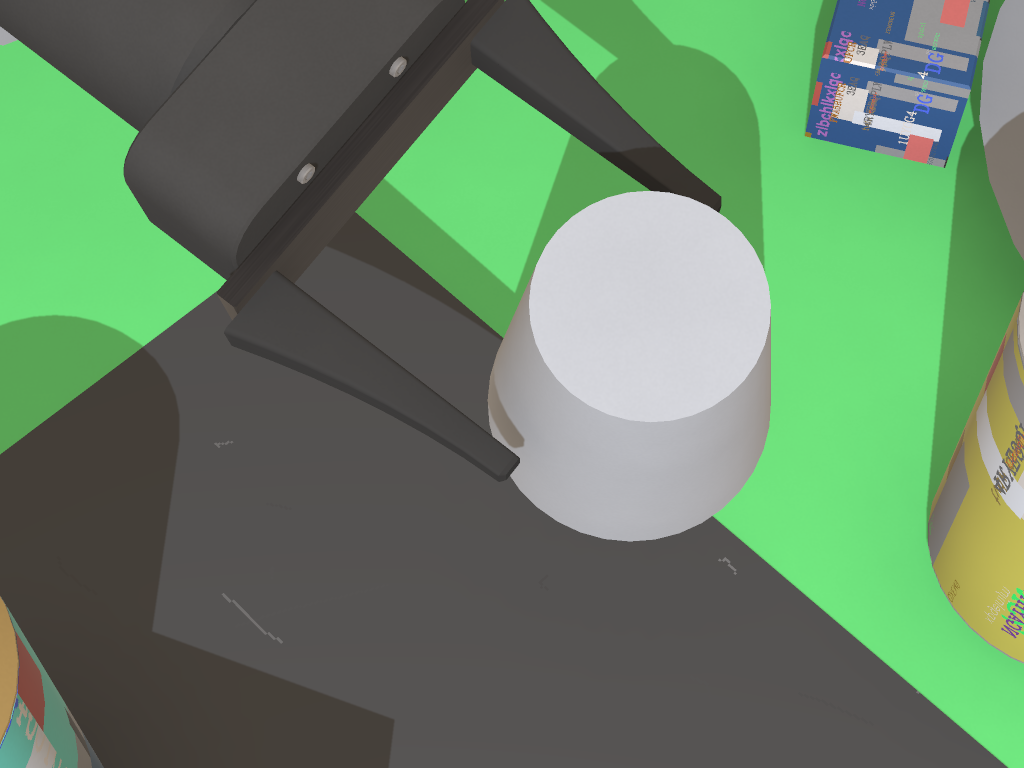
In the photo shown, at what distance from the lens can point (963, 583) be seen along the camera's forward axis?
45.3 cm

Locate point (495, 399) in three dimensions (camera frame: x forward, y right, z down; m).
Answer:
(0.442, -0.004, 0.004)

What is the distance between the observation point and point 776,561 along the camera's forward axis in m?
0.48

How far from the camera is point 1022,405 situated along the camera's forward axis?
1.281 ft

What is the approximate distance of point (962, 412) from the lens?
0.50 meters

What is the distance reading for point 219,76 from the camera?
1.340ft

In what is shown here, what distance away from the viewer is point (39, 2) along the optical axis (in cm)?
42.2

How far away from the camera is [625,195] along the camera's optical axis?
382mm

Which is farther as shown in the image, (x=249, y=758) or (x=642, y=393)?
(x=249, y=758)

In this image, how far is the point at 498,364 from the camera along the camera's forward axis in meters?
0.44

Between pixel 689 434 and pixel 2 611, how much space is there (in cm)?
14.7

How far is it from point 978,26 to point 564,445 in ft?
0.71

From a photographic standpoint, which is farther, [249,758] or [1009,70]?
[1009,70]

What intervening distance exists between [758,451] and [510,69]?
11.4 cm

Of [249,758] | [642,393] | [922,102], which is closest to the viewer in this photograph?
[642,393]

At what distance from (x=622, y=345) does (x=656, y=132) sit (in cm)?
19.6

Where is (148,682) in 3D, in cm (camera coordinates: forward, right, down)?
(45.9, -9.5, 7.8)

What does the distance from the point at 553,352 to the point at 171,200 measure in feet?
0.33

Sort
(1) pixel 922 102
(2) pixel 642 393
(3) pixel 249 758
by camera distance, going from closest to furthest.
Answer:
1. (2) pixel 642 393
2. (3) pixel 249 758
3. (1) pixel 922 102

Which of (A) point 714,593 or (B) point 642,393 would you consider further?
(A) point 714,593

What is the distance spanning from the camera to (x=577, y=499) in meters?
0.43

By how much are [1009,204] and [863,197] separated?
4.7cm

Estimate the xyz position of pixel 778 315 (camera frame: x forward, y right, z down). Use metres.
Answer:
(0.519, 0.079, -0.020)
